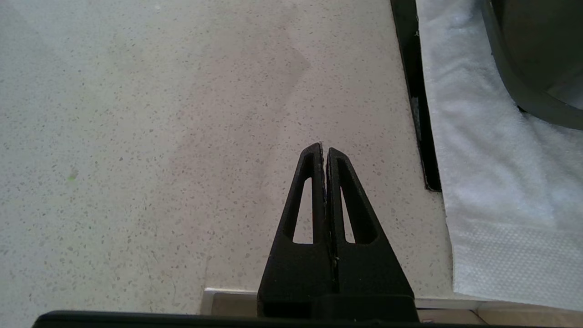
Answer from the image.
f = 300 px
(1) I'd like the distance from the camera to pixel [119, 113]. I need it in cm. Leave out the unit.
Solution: 35
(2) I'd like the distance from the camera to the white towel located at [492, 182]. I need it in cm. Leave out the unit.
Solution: 30
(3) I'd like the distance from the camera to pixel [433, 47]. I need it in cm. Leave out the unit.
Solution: 39
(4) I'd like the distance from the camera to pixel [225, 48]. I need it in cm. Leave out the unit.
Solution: 41
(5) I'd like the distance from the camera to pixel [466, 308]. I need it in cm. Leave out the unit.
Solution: 26
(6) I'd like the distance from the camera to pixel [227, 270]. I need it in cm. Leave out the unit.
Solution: 26
